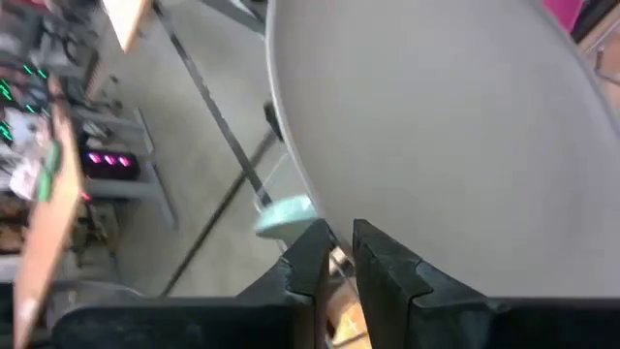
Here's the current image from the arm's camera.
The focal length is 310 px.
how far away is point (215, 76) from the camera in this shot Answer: Approximately 223.4 cm.
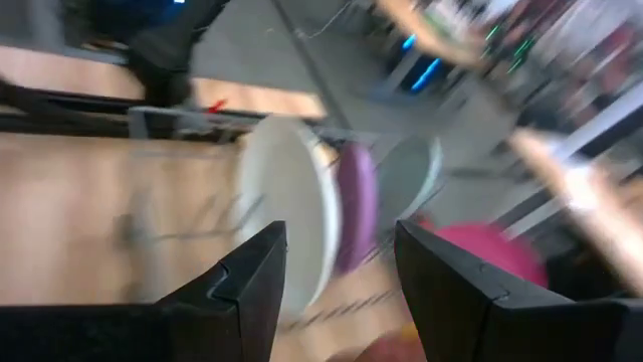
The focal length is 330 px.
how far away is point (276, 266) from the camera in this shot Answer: Approximately 8.7 cm.
